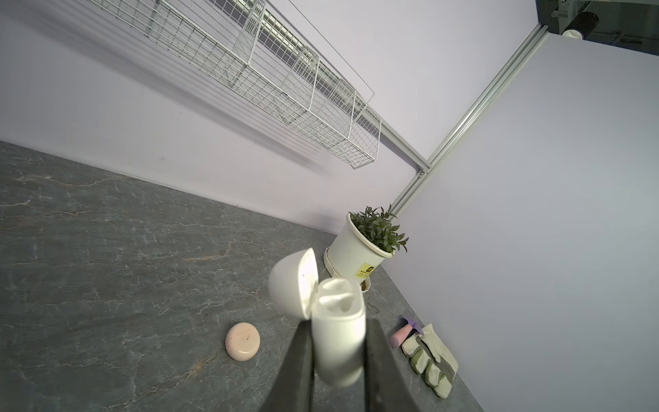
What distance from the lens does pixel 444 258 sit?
83.0 centimetres

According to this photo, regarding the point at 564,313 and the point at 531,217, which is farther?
the point at 531,217

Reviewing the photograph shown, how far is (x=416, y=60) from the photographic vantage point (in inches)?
24.81

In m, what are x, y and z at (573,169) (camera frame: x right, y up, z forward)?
(0.692, 0.091, 0.662)

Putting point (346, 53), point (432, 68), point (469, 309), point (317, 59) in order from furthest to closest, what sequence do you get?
point (469, 309), point (432, 68), point (346, 53), point (317, 59)

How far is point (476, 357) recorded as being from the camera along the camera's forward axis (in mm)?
698

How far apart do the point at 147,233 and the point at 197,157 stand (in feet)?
0.705

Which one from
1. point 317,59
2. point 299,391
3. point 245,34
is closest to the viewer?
point 299,391

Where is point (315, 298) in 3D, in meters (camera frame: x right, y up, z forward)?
(-0.006, -0.034, 0.087)

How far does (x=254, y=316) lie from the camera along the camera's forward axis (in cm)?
39.5

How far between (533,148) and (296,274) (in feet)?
3.093

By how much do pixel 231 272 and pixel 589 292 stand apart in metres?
0.856

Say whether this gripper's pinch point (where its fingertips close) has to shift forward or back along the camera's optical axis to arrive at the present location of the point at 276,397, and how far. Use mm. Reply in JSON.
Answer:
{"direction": "back", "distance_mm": 31}

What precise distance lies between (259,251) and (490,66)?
923 millimetres

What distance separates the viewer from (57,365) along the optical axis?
22.3 cm

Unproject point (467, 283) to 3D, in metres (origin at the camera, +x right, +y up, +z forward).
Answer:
(0.445, -0.249, 0.762)

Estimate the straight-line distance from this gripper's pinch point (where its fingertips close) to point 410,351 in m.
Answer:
0.601

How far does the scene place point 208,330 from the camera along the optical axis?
332 millimetres

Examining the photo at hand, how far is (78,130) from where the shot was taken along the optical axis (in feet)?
1.400

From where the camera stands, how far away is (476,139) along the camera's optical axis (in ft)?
2.825

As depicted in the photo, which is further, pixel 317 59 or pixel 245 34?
pixel 317 59

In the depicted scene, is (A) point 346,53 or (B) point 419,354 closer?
(A) point 346,53

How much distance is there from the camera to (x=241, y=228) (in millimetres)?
553

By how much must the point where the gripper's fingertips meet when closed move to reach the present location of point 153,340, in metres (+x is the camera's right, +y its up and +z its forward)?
(-0.220, -0.107, 0.189)

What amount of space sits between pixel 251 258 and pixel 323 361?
45.4 centimetres

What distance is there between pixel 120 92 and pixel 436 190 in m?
0.952

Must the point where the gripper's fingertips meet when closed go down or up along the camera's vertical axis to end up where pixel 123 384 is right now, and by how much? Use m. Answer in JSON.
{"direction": "down", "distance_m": 0.126}
